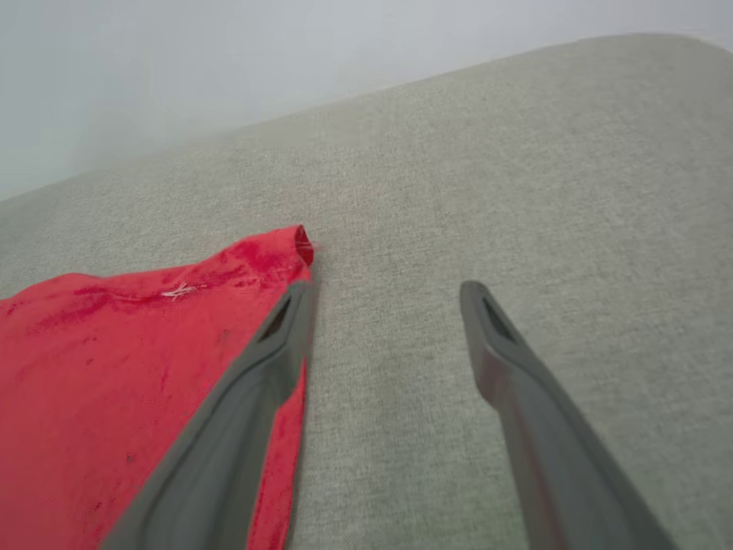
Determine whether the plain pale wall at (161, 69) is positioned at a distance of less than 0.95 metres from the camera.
Yes.
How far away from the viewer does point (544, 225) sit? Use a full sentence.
The estimated depth of point (544, 225) from the camera is 0.182 metres.
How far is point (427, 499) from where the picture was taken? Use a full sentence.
The range from the camera to point (427, 499) is 0.128 metres.
